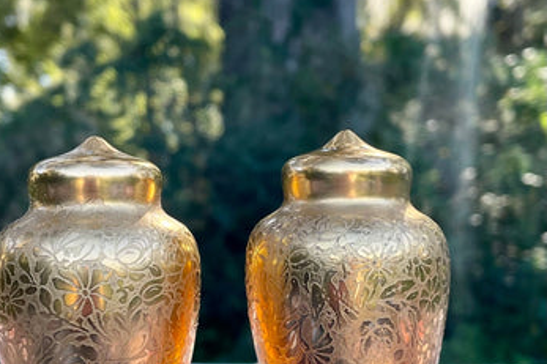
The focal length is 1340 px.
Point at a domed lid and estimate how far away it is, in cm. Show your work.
Location: (93, 177)
Opposite edges: (29, 178), (161, 175)
Span in pixels = √((161 − 29)² + (178 − 175)²) = 132 px
True span ≈ 2.8 cm
Depth = focal length × true span / span in pixels = 1340 × 2.8 / 132 = 28.4 cm
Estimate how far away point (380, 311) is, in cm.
27.5
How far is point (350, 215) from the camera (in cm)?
28.0
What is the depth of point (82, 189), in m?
0.278
